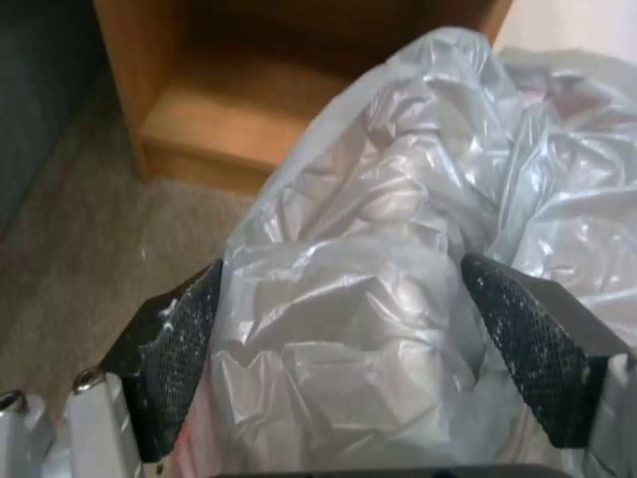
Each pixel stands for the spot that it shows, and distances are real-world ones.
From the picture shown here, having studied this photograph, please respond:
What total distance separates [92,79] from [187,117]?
0.652 ft

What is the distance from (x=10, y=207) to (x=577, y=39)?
954mm

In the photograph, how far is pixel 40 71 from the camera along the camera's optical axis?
40.8cm

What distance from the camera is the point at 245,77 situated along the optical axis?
504 millimetres

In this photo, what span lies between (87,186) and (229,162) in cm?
19.1

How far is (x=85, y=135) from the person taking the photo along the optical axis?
0.461m

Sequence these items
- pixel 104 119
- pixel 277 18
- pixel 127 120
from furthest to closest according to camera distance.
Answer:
1. pixel 277 18
2. pixel 104 119
3. pixel 127 120

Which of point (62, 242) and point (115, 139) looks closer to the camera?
point (62, 242)

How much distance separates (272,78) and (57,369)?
0.403 metres

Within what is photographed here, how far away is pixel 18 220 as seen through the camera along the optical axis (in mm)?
387

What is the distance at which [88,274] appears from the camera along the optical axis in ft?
1.230

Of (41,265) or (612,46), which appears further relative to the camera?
(612,46)

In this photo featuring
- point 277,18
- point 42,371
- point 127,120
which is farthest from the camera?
point 277,18

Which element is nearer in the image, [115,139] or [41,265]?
[41,265]

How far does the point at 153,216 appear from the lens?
0.426 metres

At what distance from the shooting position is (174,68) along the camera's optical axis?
473mm

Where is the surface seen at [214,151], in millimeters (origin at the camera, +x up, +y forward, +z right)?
(93, 424, -138)

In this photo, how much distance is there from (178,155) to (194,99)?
73mm

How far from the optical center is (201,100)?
0.459 metres

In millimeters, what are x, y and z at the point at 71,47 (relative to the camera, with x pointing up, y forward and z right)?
(215, 457, -359)

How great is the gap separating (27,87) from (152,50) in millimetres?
154

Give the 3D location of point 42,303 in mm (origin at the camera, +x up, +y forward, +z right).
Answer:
(-48, 352, -308)

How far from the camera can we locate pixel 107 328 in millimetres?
352
